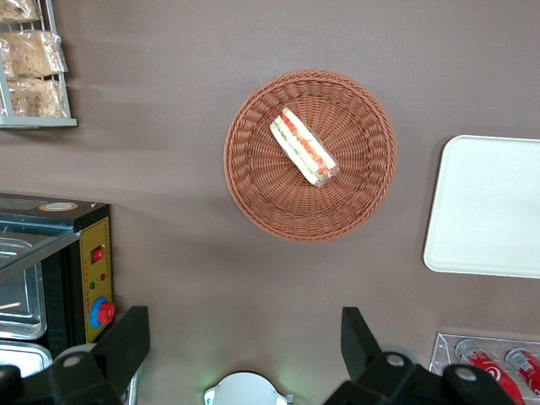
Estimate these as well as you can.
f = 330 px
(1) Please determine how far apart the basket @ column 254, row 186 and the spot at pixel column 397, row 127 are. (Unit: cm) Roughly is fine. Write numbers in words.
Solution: Twenty-eight centimetres
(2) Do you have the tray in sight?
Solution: Yes
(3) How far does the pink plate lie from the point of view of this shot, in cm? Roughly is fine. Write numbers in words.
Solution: No pink plate in view
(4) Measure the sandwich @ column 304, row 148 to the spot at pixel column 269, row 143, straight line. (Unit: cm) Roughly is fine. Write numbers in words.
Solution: Ten centimetres
